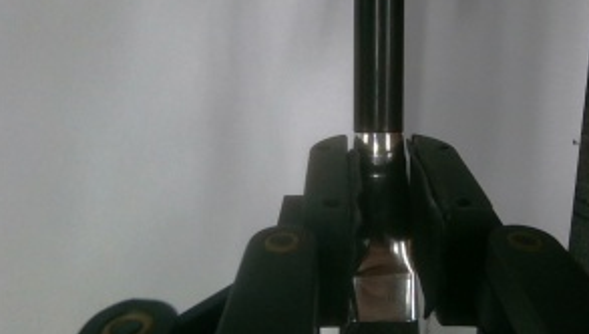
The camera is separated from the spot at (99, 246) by 172 millimetres.
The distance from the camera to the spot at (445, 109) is 174 millimetres.
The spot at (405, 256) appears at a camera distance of 90 millimetres.
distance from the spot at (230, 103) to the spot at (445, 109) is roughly 88 millimetres
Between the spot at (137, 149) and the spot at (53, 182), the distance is 33 millimetres.
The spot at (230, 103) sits 177 millimetres from the camera.
